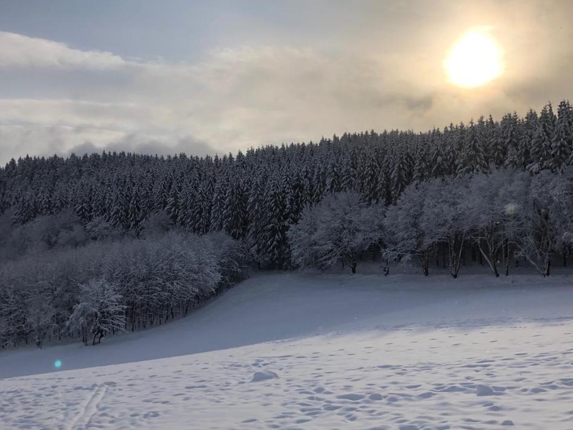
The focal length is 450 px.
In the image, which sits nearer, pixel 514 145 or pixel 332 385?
pixel 332 385

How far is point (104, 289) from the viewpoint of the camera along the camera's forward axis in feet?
165

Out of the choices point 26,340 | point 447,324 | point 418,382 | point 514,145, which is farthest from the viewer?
point 514,145

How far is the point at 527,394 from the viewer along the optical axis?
9.43 meters

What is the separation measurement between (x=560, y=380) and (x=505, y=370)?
169 centimetres

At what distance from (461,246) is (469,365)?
45.5 metres

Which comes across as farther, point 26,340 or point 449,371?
point 26,340

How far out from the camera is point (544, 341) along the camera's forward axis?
49.5 ft

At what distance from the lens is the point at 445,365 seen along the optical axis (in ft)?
43.4

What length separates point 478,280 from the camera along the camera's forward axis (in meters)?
52.0

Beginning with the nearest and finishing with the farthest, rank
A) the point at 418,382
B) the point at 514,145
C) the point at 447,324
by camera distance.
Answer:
the point at 418,382
the point at 447,324
the point at 514,145

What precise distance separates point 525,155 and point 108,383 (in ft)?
204

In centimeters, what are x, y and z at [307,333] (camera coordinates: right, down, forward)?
(157, 913, 3436)

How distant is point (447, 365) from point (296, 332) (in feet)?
86.6

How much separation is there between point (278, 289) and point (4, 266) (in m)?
42.4

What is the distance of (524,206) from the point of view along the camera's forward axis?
1917 inches

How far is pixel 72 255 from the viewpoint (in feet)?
218

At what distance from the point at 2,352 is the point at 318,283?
3967 cm

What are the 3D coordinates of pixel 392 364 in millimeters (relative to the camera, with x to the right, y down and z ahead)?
(3333, 4721, 14167)

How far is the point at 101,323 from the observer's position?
49.1 meters

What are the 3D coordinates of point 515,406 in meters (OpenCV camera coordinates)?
(4.43, 3.71, 8.78)

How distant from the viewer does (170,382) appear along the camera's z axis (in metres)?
14.6

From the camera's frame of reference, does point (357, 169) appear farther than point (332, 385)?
Yes
